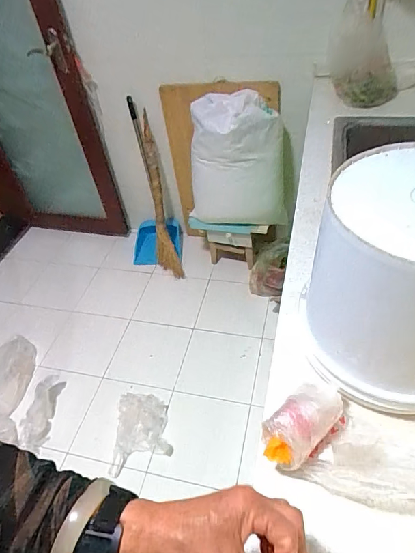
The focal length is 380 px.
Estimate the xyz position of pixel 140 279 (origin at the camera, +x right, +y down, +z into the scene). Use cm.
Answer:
(-34.4, 1.6, 197.1)

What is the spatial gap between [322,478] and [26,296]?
1869 millimetres

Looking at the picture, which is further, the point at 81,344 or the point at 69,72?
the point at 81,344

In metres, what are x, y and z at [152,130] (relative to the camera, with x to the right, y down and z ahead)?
(-0.235, -0.624, 1.648)

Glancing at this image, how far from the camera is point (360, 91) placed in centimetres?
115.8

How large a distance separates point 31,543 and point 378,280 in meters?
0.389

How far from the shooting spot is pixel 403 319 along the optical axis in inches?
16.36

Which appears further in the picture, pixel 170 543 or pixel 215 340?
pixel 215 340

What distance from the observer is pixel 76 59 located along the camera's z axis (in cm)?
153.2

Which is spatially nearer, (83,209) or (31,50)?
(31,50)

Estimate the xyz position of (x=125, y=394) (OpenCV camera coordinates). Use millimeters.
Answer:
(-319, 459, 1491)

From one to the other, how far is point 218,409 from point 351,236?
1216 millimetres

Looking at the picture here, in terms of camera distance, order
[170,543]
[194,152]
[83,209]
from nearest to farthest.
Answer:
[170,543] < [194,152] < [83,209]

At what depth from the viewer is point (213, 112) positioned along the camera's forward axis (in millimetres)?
1405

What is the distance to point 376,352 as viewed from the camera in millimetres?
474

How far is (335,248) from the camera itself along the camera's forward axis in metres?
0.445

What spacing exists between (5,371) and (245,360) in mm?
980

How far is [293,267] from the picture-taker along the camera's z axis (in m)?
0.741

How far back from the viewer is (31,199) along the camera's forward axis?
2269 millimetres

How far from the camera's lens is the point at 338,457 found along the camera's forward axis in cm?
46.6

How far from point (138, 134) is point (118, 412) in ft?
3.864

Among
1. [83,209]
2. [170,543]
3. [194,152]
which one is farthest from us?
[83,209]

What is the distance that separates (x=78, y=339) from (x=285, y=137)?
1.321 m
